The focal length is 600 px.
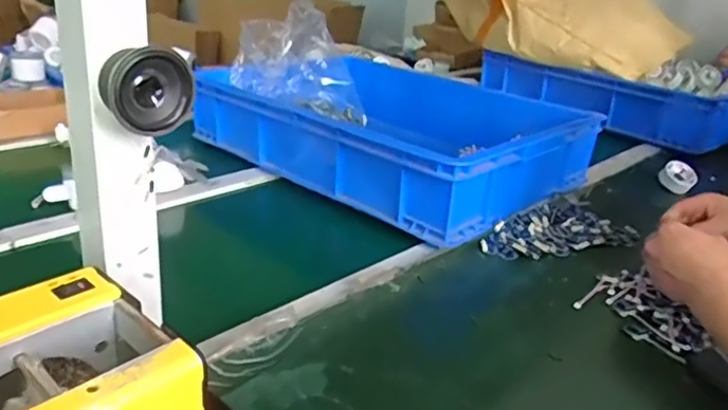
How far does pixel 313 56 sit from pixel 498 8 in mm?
565

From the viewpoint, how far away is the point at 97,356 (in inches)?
14.40

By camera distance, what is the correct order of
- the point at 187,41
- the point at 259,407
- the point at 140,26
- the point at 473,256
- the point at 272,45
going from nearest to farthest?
the point at 140,26, the point at 259,407, the point at 473,256, the point at 272,45, the point at 187,41

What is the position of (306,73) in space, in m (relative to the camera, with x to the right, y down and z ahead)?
(-0.106, -0.242, 1.100)

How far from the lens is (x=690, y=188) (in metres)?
1.047

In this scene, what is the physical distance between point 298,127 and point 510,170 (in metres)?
0.313

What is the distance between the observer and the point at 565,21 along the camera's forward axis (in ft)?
4.420

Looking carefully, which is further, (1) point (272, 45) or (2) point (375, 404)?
(1) point (272, 45)

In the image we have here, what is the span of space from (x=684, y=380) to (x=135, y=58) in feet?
1.654

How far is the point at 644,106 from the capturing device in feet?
4.138

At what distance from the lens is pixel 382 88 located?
130.1 centimetres

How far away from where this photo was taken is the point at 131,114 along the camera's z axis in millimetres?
361

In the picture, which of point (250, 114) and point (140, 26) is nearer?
point (140, 26)

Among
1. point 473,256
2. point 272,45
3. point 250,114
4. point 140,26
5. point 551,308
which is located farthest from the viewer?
point 272,45

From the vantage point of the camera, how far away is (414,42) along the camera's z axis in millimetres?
2076

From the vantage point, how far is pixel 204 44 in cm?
265.1

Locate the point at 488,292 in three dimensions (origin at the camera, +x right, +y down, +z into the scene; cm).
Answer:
(14.2, 10.0, 68.5)

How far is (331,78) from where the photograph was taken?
3.647 feet

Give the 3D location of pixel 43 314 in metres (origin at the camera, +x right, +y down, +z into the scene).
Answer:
(-0.180, 0.062, 0.336)

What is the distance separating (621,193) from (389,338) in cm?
65.5

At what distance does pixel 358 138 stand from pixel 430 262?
0.645ft

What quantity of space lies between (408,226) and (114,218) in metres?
0.433

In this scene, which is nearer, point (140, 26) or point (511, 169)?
point (140, 26)
